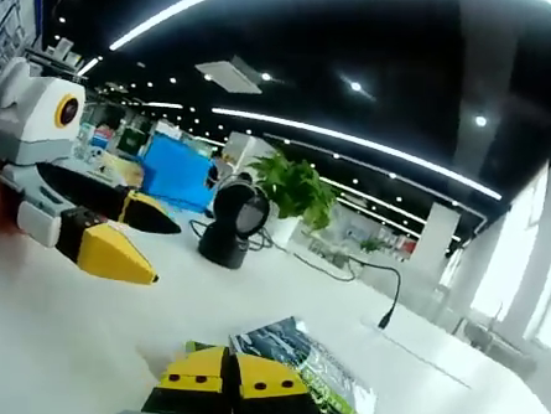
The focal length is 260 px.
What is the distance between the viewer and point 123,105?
513.4 centimetres

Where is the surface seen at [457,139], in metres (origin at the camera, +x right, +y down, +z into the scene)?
(2.486, -0.940, 2.849)

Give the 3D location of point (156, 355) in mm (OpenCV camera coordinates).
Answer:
(-78, 100, 143)

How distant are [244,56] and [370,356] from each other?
408.7 centimetres

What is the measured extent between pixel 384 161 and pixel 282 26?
3.08m

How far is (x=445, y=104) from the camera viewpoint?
2470 mm

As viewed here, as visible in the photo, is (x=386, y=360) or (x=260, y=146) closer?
(x=386, y=360)

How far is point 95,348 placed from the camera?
0.11m

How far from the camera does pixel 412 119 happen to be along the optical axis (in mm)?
3101

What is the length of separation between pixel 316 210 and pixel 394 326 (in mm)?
475

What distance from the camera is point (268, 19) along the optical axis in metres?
2.55

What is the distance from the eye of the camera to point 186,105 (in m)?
5.33

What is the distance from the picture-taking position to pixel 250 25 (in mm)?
2760

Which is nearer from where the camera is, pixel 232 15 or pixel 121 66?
pixel 232 15

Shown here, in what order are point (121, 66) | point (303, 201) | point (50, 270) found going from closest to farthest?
point (50, 270) < point (303, 201) < point (121, 66)

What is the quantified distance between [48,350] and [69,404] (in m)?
0.04

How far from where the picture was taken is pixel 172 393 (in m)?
0.06

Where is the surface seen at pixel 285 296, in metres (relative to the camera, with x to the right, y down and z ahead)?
(0.018, 0.143, 0.404)

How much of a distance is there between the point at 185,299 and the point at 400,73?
3159 millimetres

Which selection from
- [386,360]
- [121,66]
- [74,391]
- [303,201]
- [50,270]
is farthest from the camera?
[121,66]

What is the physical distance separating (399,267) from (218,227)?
98.1 cm

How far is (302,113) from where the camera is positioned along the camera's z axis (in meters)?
4.50

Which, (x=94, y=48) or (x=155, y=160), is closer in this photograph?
(x=155, y=160)
